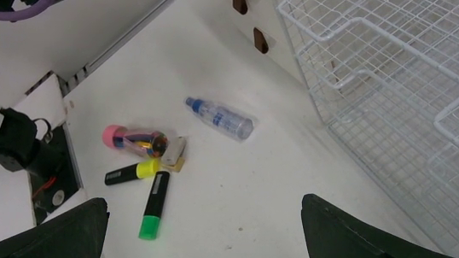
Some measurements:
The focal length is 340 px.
Question: Would lifting the rack located at (380, 59) straight up in the picture leave it on the left side of the image?
Answer: no

Question: Suppose two grippers wait at opposite side edges of the image. Which one, right or left, has the longer reach to the rack located at (380, 59)?
Answer: left

